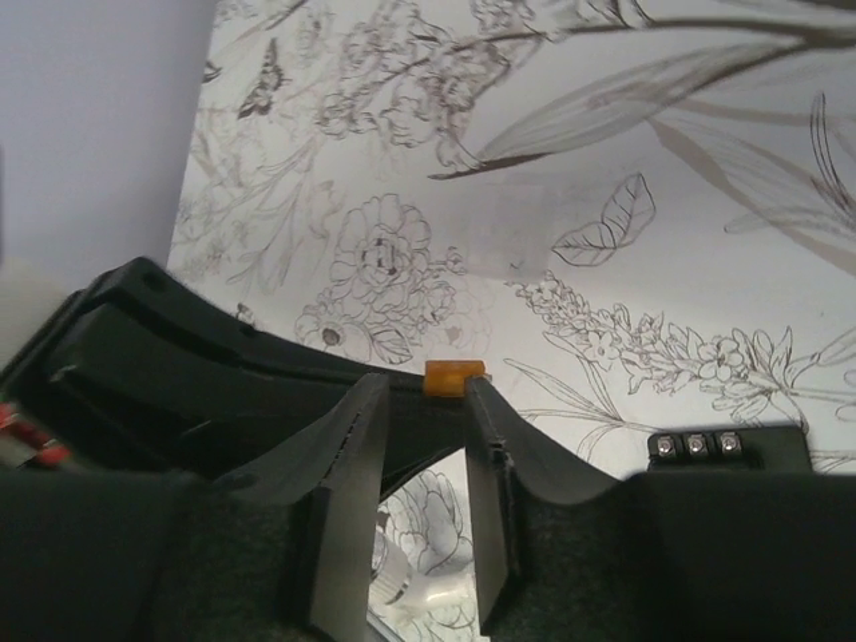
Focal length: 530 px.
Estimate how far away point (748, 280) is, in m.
0.258
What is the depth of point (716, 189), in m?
0.270
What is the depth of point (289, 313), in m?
0.490
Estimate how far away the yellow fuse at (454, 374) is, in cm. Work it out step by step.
Physical size ≈ 1.1 cm
Endpoints: (454, 361), (454, 396)
Size in the image = 396 - 361 = 35 px
Depth = focal length * physical size / size in the image = 530 * 1.1 / 35 = 16.7 cm
